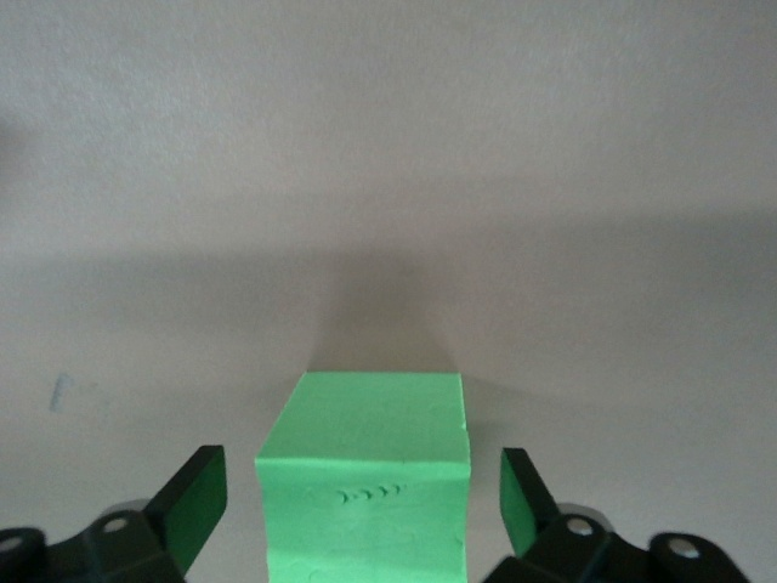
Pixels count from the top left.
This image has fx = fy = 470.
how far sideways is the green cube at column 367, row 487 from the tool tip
0.4 cm to the right.

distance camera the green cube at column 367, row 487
12.7 cm.

